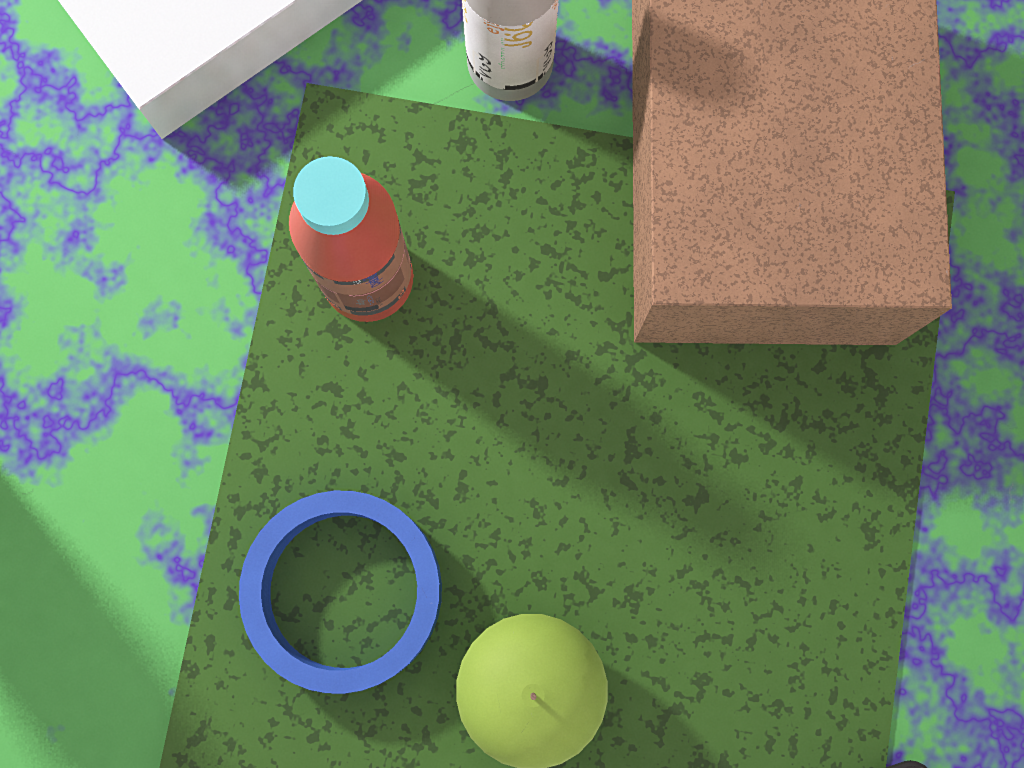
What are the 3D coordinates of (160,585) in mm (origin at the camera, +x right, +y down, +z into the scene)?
(-178, 102, 633)

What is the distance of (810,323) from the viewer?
0.603 meters

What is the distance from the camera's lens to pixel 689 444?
0.644 m

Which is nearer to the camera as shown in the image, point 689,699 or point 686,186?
point 686,186

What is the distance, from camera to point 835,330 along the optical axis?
2.028 feet

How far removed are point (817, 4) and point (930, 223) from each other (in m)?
0.118

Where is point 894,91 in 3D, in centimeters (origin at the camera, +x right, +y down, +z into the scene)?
(17.9, -13.7, 58.6)

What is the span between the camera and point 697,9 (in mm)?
593

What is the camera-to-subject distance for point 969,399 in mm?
650

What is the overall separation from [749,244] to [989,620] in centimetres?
23.3

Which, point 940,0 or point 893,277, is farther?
point 940,0

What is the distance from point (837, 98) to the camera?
58.5cm

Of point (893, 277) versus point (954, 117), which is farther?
point (954, 117)

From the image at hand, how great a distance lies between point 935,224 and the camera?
57.5cm

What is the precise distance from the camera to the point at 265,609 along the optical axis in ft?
2.011

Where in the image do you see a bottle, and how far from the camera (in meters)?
[350,239], 0.539 meters

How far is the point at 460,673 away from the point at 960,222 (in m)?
0.353

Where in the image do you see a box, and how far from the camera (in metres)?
(787, 171), 0.579 metres

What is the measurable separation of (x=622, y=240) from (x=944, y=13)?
22.1 cm
